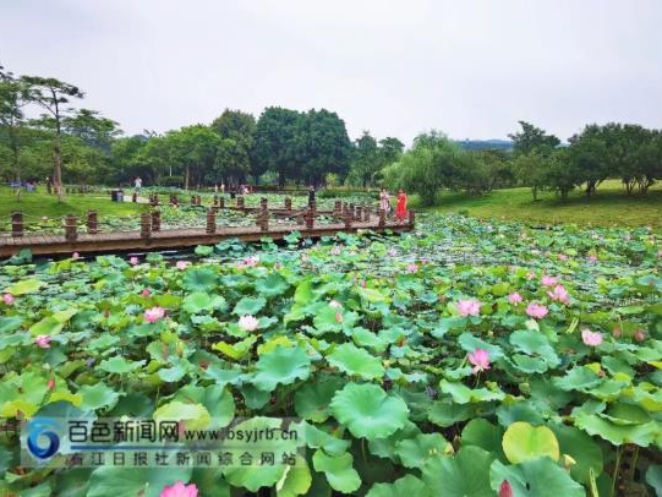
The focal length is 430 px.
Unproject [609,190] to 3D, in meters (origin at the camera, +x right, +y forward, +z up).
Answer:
(15.88, 24.01, 3.31)

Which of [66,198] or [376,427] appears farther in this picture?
[66,198]

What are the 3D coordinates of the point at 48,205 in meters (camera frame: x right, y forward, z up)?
(-11.14, 17.02, 1.72)

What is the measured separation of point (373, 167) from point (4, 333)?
1780 inches

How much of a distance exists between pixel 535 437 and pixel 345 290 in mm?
2138

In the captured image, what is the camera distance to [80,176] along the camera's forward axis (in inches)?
1444

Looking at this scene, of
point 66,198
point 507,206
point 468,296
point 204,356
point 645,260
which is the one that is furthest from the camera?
point 507,206

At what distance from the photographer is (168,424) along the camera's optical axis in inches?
53.7

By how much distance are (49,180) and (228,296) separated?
37.4 m

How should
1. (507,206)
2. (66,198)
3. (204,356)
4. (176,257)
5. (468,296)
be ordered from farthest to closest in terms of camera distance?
(507,206)
(66,198)
(176,257)
(468,296)
(204,356)

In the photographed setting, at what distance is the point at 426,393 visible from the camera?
1.87 meters

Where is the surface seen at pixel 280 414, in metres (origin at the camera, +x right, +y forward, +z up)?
(-0.20, 1.72, -0.67)

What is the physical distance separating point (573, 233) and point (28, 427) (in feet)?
39.1

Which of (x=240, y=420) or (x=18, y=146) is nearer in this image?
(x=240, y=420)

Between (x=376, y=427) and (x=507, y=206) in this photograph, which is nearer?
(x=376, y=427)

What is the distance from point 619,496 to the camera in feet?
4.36

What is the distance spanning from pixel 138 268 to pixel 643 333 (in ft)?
15.5

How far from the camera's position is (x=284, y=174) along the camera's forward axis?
49.0m

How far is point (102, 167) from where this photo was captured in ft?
110

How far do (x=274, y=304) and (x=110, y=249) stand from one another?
22.2 ft

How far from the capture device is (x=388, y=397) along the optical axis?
1.46 metres

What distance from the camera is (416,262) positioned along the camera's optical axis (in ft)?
17.8

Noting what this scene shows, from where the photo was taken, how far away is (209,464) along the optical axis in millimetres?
1226
